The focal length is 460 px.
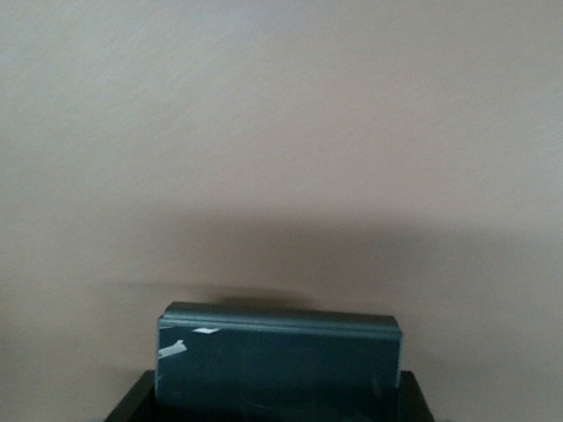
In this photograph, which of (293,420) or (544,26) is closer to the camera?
(293,420)

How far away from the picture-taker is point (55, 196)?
0.557 feet

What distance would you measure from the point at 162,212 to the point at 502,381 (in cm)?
15.7

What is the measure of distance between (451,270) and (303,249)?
0.200ft

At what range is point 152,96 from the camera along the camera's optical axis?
0.547ft

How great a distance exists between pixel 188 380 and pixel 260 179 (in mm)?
76

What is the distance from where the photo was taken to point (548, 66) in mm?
170

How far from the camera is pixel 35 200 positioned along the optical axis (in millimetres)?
170

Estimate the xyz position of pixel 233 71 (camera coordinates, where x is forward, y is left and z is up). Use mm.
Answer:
(166, 17, 50)

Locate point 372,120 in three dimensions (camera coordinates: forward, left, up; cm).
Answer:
(17.0, -3.4, 3.4)

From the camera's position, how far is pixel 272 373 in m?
0.128

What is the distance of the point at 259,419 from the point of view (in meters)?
0.129

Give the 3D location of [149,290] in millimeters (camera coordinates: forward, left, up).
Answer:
(175, 50, -30)

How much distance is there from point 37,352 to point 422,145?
166mm

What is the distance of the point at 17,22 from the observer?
162 millimetres

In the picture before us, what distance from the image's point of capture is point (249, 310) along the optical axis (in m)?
0.135

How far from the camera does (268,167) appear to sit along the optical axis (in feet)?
0.562

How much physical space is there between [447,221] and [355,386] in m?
0.080

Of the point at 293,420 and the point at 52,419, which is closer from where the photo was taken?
the point at 293,420

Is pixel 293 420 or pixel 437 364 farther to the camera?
pixel 437 364

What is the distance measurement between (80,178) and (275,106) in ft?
0.247
